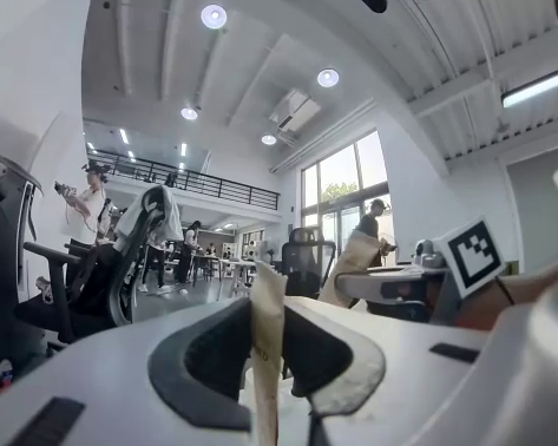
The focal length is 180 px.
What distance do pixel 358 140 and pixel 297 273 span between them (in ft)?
15.473

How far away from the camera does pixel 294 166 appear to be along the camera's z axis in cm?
630.3

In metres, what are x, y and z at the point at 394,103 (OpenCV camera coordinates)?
(1.193, -1.164, 1.407)

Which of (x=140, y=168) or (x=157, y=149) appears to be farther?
(x=157, y=149)

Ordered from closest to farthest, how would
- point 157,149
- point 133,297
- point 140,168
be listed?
point 133,297
point 140,168
point 157,149

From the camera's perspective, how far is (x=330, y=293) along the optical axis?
0.779 feet

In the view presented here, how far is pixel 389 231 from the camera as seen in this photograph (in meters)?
3.624

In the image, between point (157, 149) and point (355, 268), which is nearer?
point (355, 268)

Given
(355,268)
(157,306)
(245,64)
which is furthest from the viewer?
(245,64)

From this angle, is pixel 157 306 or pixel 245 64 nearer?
pixel 157 306

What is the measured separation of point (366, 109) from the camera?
3.877m

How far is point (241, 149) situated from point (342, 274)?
22.567 ft

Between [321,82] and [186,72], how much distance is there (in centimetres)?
398.7

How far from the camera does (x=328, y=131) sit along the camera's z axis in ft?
15.550

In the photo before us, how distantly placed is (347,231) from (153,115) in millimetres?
7236

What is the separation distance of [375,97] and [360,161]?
347.9 centimetres

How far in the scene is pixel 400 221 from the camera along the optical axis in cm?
333.4

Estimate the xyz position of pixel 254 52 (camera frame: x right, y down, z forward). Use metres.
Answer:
(-0.535, -4.384, 3.376)

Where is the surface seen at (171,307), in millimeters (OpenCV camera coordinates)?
(-1457, 1209, 2108)

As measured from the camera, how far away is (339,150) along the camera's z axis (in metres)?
5.158

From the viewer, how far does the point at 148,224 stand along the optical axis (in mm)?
695

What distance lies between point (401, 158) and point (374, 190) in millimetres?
1019

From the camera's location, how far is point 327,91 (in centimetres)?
427.4
